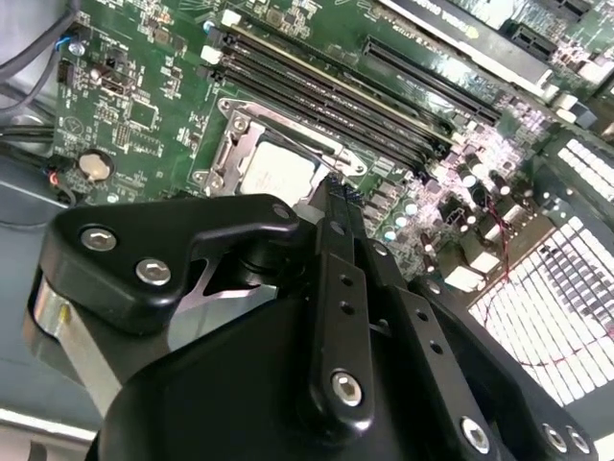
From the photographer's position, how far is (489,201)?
24.2 centimetres

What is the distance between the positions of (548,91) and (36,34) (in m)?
0.28

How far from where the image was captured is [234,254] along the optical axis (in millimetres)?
109

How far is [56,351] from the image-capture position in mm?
81

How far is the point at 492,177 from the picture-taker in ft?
0.82

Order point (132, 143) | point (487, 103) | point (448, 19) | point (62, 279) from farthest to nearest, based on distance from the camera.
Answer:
point (132, 143) > point (487, 103) > point (448, 19) > point (62, 279)

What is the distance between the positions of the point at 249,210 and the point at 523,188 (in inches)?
8.35

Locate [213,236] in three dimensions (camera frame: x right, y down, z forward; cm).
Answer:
(-2.2, 0.2, 9.2)

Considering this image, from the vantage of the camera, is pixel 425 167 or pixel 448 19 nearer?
pixel 448 19

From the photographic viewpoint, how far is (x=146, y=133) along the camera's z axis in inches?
9.61

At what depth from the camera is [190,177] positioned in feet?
0.86

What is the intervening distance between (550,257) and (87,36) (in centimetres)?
29.7

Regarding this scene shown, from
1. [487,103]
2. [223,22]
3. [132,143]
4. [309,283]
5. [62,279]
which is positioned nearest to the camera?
[62,279]

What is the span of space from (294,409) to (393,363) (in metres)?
0.03

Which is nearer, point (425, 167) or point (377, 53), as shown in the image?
point (377, 53)

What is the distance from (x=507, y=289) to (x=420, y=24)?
182 millimetres

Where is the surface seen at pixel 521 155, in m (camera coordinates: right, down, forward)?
(0.138, -0.047, 0.241)

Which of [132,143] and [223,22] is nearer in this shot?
[223,22]

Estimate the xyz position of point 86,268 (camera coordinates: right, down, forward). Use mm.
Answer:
(-39, 7, 67)

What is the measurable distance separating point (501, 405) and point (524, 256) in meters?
0.19

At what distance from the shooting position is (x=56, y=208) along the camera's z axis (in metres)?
0.27

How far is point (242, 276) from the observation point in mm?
107

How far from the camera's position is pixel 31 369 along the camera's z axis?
18.3cm
